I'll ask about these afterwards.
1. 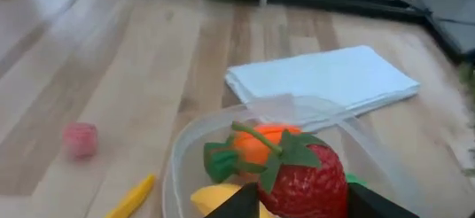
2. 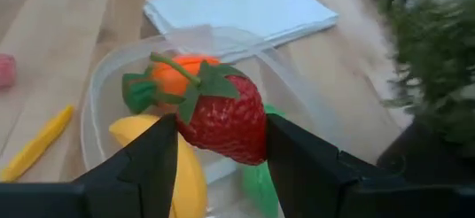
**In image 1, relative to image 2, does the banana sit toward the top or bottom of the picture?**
bottom

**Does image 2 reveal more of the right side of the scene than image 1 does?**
yes

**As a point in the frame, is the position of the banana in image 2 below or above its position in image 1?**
above

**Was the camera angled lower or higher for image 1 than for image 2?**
higher

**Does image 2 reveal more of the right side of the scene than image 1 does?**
yes

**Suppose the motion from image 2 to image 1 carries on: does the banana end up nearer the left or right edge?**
right

